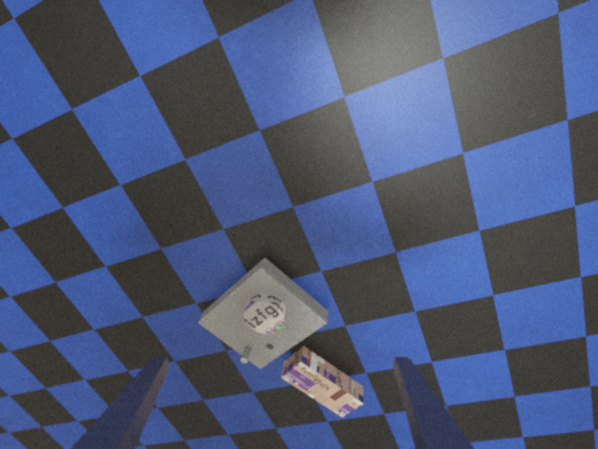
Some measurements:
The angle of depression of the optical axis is 61°.
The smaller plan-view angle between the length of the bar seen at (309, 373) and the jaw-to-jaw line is 39°.
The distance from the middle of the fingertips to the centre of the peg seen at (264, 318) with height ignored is 0.073 metres.
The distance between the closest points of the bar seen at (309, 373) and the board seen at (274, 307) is 0.013 metres.
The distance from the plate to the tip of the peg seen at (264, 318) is 0.008 metres.
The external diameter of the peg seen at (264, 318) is 0.029 metres.
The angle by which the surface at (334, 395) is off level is 0°.
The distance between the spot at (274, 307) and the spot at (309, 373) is 0.072 metres.
